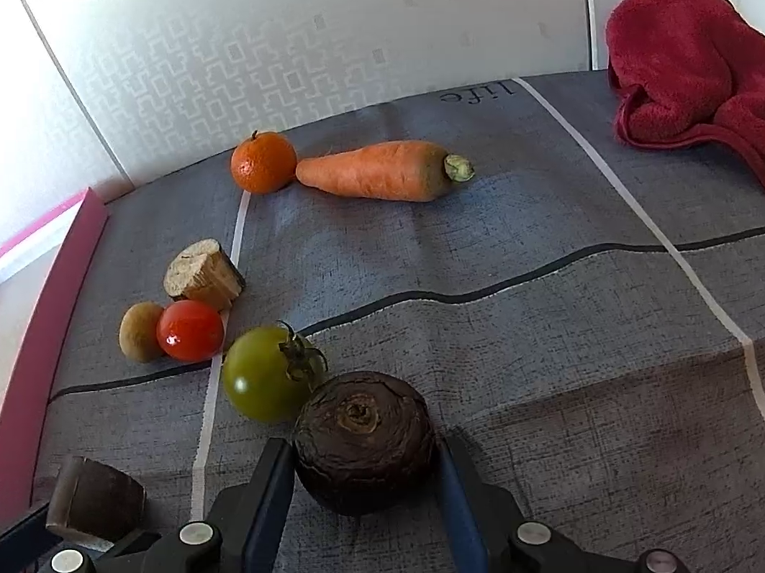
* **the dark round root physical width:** 3.8 centimeters
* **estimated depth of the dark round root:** 11.2 centimeters
